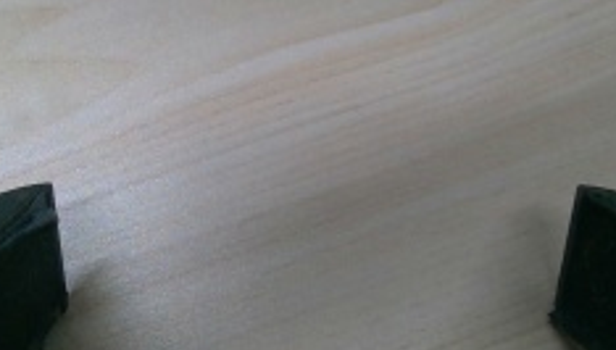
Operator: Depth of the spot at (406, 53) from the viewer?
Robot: 13.1cm
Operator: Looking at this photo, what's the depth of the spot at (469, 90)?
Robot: 12.7cm
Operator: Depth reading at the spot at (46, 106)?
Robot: 11.8cm
